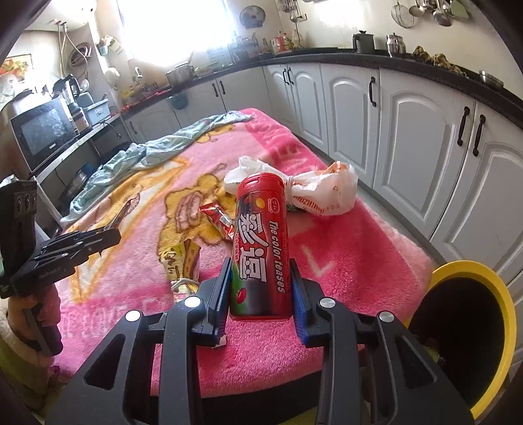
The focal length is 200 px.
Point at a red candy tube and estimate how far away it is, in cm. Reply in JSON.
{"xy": [260, 288], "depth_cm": 9.2}
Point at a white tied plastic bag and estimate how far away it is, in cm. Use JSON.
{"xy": [327, 192], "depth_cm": 20.9}
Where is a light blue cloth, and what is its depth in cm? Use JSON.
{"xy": [139, 157], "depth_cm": 56.2}
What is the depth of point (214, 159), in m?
0.443
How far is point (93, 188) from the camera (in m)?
0.512
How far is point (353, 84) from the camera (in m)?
0.667
